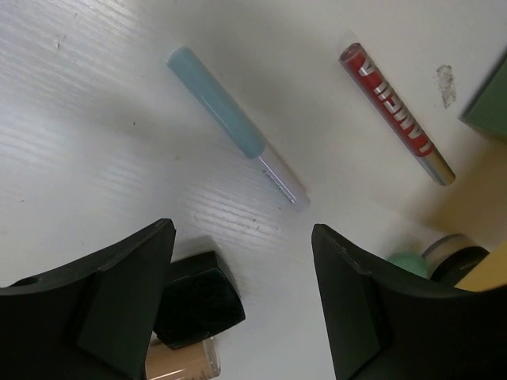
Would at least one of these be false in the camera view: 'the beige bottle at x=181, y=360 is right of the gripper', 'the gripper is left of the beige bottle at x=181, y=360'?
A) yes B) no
A
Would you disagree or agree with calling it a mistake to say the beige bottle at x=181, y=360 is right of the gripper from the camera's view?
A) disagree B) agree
B
